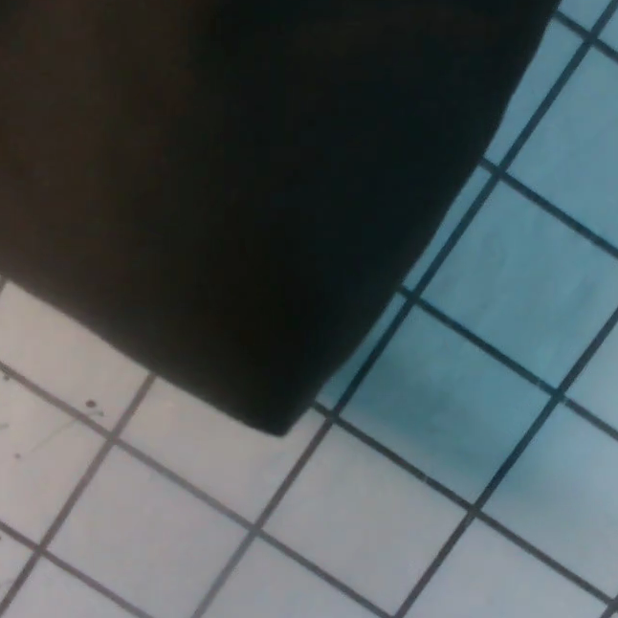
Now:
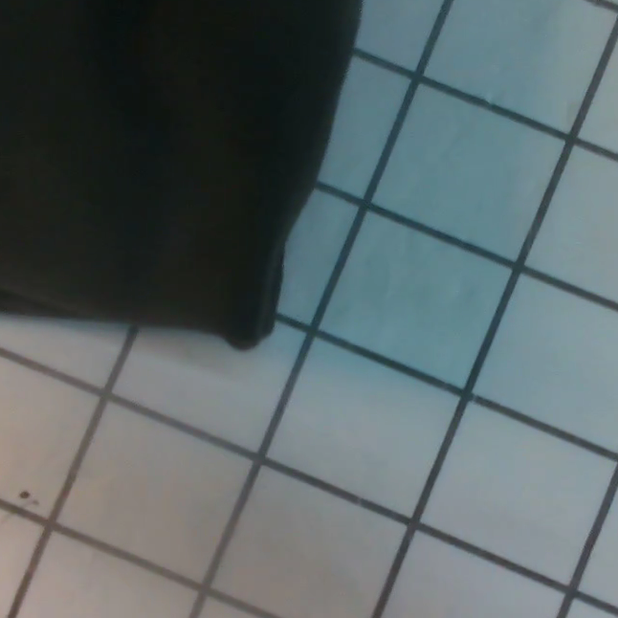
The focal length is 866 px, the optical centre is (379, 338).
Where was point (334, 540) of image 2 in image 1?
[392, 512]
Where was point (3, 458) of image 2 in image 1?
[73, 364]
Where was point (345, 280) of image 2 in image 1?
[458, 254]
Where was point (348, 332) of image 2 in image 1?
[450, 309]
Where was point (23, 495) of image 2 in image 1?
[89, 404]
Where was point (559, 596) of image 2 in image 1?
[602, 609]
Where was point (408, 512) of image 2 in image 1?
[471, 500]
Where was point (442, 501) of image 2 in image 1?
[508, 497]
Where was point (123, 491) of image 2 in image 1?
[190, 421]
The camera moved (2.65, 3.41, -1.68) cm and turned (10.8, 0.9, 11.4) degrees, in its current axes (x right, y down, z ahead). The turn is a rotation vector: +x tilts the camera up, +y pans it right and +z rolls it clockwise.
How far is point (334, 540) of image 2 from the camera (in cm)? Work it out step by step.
Same point in image 1: (392, 512)
Lens distortion: small
Without the rotation = (392, 512) rotated by (-10.8, -0.9, -11.4) degrees = (432, 684)
Shift in y = 684 - 540 = 144 px
Pixels from centre = 684 - 338 = 346 px
Depth = (focal length × move down - pixels from centre × move ahead) / shift = (866 × 3.41 - 346 × (-1.68)) / 144 = (2953.06 - (-581.28)) / 144 = 3534.34 / 144 = 24.5 cm
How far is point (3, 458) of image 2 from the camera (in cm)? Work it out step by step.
Same point in image 1: (73, 364)
Lens distortion: small
Without the rotation = (73, 364) rotated by (-10.8, -0.9, -11.4) degrees = (76, 594)
Shift in y = 594 - 458 = 136 px
Pixels from centre = 594 - 338 = 256 px
Depth = (focal length × move down - pixels from centre × move ahead) / shift = (866 × 3.41 - 256 × (-1.68)) / 136 = (2953.06 - (-430.08)) / 136 = 3383.14 / 136 = 24.9 cm
